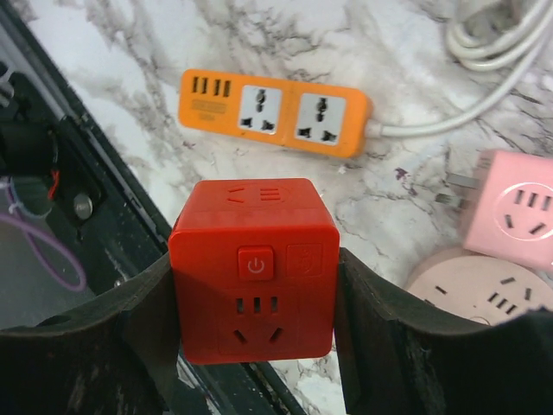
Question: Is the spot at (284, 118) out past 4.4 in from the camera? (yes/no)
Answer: yes

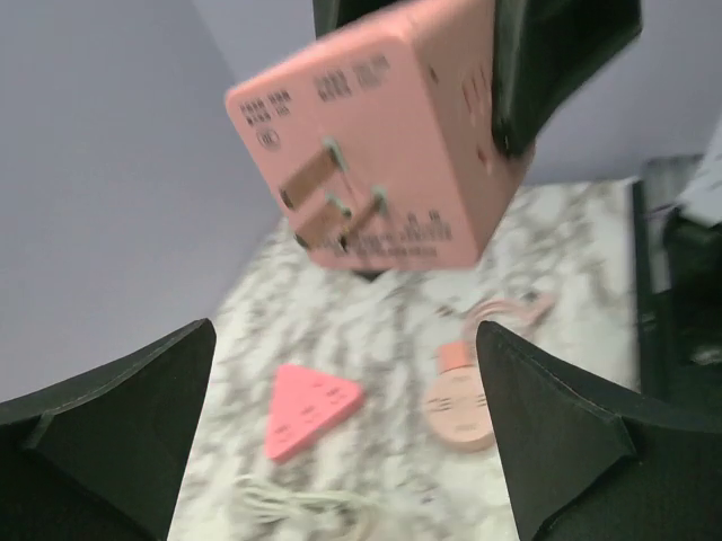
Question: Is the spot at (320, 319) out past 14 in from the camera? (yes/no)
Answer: yes

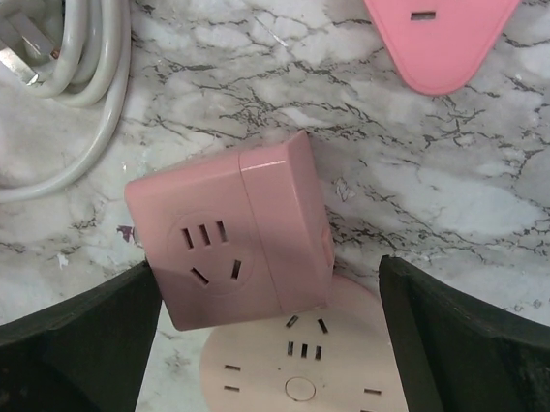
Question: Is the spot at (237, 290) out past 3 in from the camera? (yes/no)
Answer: yes

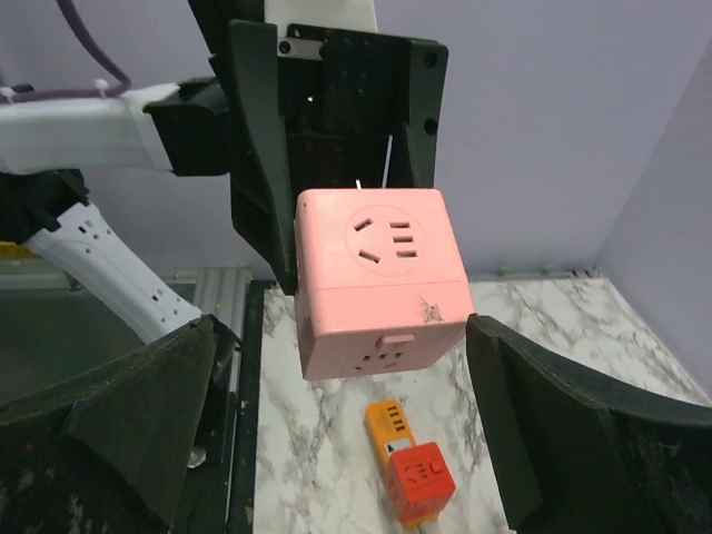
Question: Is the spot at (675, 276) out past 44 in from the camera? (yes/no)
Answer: no

